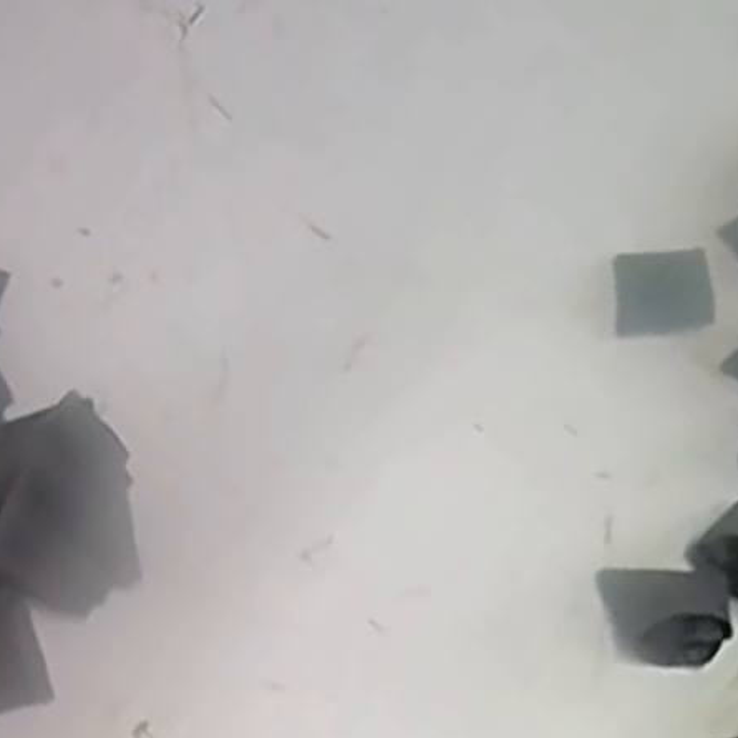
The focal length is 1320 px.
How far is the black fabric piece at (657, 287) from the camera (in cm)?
56.2
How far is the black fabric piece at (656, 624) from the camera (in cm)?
48.1
